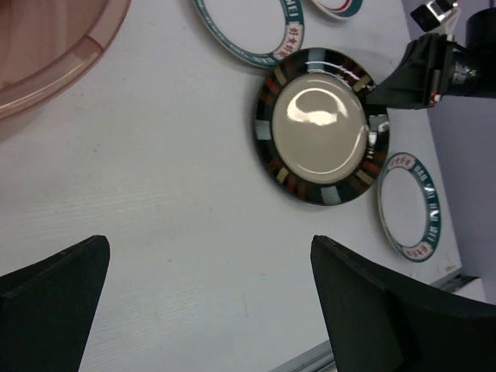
<question>Swinging the camera to the left, is the bin at <29, 80> lost from view later or earlier than the middle of the current shot?</question>
<answer>later</answer>
<question>If a pan meant to centre the bin at <29, 80> went the right way but far too far, which edge of the view would the bin at <29, 80> drift toward, right or left?</question>
<answer>right</answer>
